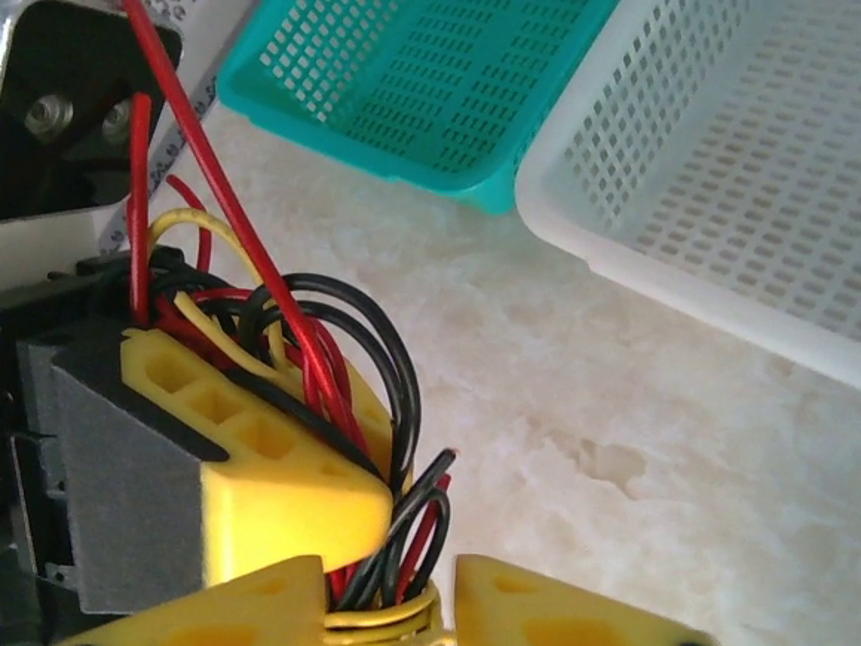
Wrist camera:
Operator: Compared with the jaws, is the white basket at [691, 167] on the left or the right?
Robot: Right
Operator: How far forward must the end effector still travel before its fingertips come level with the white basket? Round it. Write numbers in words.
Robot: Thirty-two centimetres
